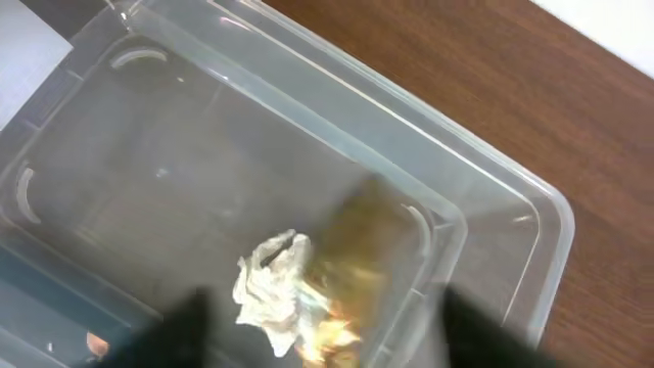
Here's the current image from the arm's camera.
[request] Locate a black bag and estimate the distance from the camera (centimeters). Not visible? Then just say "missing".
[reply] missing
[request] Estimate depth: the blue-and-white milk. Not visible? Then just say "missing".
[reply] missing
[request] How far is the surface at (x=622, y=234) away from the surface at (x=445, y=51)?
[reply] 22.2 centimetres.
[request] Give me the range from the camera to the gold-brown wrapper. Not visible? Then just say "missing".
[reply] 25.0 centimetres.
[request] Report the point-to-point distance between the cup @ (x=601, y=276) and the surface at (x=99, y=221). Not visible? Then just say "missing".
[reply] missing
